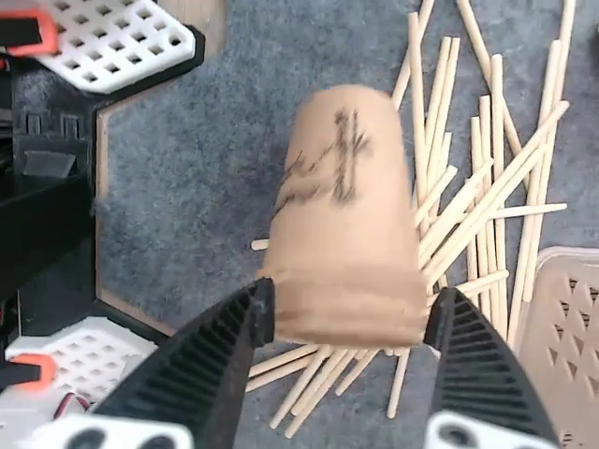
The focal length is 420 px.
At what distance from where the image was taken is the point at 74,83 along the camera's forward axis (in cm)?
19.8

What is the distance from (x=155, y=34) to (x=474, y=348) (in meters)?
0.189

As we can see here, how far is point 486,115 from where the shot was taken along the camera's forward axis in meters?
0.247

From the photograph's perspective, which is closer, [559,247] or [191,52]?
[191,52]

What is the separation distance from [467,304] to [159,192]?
0.569 ft

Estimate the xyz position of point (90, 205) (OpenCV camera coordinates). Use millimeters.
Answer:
(-116, -10, 225)

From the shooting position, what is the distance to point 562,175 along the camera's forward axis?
0.269 meters

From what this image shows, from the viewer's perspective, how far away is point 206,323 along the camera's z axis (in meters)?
0.106

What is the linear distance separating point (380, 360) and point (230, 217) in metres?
0.136

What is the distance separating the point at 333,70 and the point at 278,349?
0.552ft

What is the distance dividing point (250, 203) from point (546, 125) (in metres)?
0.180

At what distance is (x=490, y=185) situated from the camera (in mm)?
260

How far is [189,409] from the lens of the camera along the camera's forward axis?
8.3 centimetres

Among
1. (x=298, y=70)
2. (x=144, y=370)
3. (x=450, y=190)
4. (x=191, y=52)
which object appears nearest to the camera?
(x=144, y=370)

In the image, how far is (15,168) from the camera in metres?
0.213

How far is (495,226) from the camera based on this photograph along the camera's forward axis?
26.8cm

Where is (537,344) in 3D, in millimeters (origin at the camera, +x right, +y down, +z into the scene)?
(148, 78, 275)

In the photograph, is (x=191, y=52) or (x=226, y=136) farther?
(x=226, y=136)

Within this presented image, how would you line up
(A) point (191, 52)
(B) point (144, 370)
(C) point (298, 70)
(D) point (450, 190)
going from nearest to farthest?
1. (B) point (144, 370)
2. (A) point (191, 52)
3. (C) point (298, 70)
4. (D) point (450, 190)

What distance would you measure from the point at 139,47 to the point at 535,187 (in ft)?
0.774

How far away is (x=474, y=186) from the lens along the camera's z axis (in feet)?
0.843

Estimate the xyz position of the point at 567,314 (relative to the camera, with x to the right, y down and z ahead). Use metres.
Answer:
(0.154, 0.053, 0.252)

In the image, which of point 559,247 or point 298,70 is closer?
point 298,70
